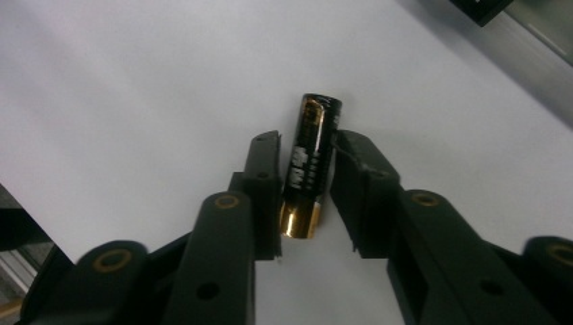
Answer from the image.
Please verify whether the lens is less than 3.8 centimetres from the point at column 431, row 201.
no
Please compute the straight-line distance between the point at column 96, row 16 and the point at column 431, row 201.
around 14.2 centimetres
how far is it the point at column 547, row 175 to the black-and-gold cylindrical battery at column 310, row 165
around 8.1 centimetres
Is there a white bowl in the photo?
No, there is no white bowl in view.
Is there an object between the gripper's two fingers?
Yes, there is.
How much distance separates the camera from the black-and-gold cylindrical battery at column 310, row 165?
around 9.5 centimetres
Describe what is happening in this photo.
A black gripper has its two fingers on either side of a black and gold cylindrical battery. Beneath them is a plain white surface, with a dark object partly visible at the top right and other dark and metallic items at the lower left edge.
